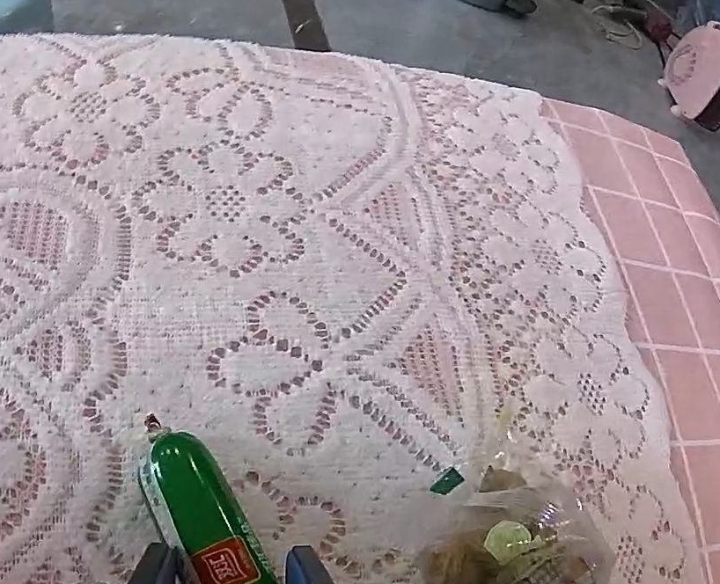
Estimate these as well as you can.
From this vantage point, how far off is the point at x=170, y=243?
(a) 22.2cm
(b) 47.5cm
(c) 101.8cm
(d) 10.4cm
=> a
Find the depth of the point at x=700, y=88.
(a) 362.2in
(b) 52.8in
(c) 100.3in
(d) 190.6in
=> b
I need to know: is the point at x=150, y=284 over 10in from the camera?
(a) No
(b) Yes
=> a
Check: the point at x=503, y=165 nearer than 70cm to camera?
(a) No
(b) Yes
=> b
